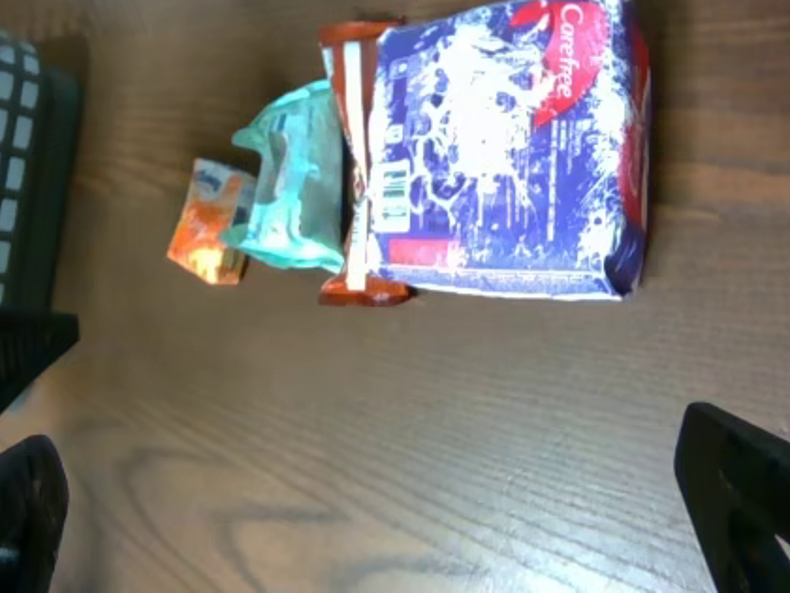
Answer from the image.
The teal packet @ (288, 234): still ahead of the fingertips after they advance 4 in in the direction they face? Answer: Yep
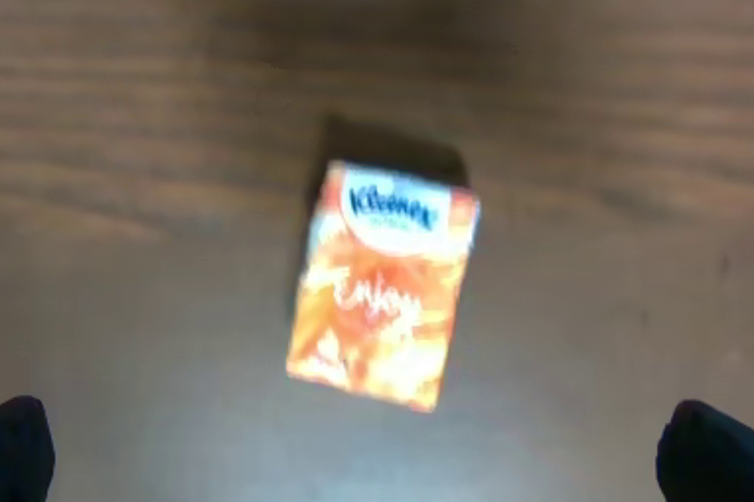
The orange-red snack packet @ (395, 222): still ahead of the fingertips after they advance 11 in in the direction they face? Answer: Nope
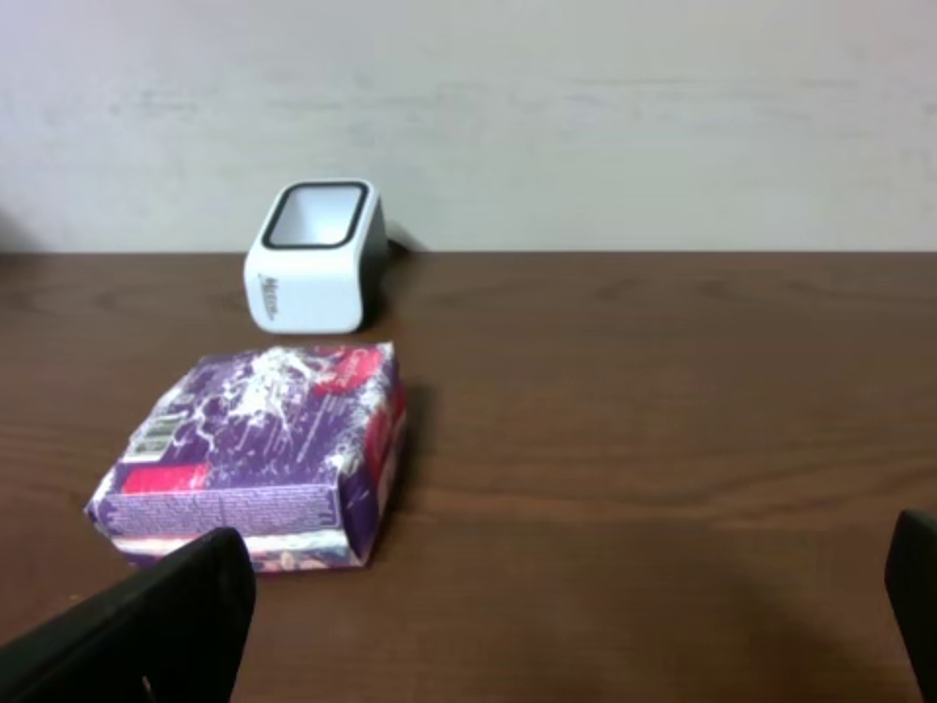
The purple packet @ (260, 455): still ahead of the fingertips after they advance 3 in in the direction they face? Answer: Yep
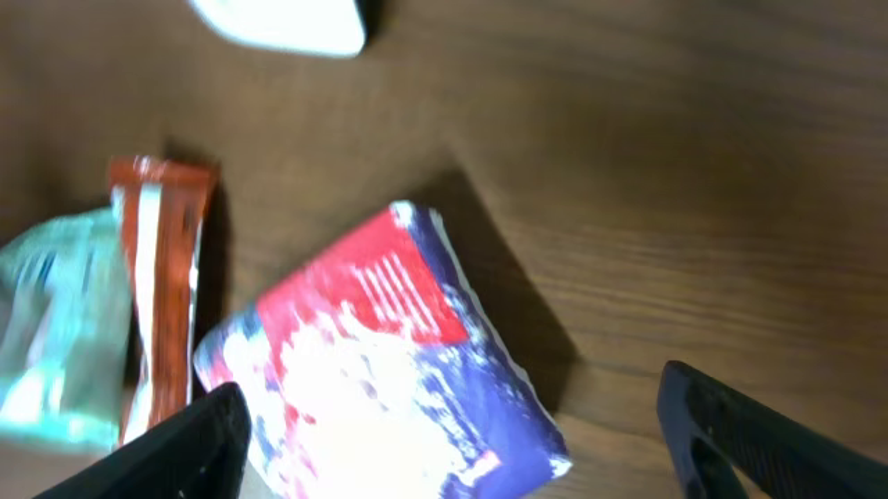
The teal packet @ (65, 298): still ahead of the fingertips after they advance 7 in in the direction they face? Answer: Nope
